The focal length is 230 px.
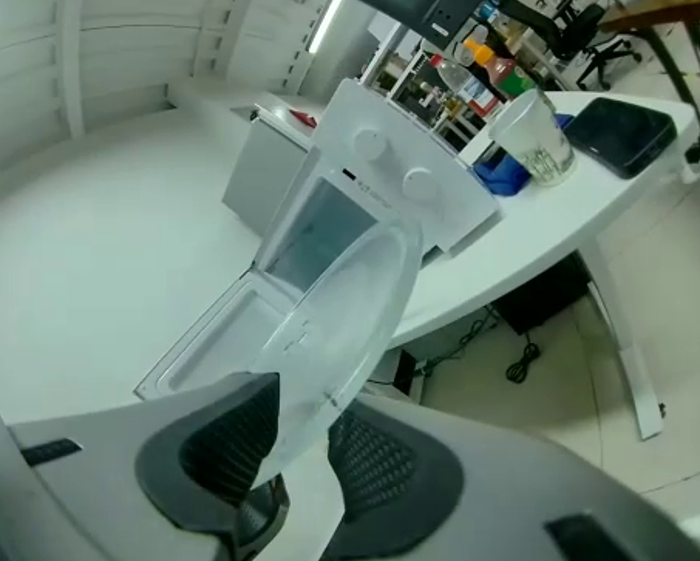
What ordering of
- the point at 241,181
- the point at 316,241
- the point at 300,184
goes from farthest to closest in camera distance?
the point at 241,181 > the point at 316,241 > the point at 300,184

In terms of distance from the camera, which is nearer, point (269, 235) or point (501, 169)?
point (501, 169)

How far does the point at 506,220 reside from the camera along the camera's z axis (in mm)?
272

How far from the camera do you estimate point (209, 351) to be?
39.7cm

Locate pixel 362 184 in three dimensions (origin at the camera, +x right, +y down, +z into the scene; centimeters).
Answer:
(2.1, -14.3, 33.8)

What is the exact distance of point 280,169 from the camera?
3.131 ft

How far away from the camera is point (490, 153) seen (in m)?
0.343

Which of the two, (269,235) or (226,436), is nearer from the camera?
(226,436)

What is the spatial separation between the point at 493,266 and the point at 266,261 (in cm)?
43.9

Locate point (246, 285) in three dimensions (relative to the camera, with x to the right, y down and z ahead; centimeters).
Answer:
(-23.3, 1.2, 49.6)

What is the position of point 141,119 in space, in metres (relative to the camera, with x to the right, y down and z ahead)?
(-1.662, -1.328, 1.202)

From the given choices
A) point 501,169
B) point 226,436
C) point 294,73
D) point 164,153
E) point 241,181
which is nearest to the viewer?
point 226,436

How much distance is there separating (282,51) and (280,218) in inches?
134.43

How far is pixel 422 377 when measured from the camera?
1.252 meters

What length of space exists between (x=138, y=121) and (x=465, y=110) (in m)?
2.701

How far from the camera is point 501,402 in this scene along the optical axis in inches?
32.68

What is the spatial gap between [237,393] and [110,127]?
230.4 centimetres

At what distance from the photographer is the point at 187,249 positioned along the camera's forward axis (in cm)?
98.4

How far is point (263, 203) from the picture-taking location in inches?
41.98

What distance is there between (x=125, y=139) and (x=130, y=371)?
5.352 ft

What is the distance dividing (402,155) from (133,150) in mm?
1847

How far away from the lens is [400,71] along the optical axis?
2430 millimetres

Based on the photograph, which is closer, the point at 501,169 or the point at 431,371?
the point at 501,169
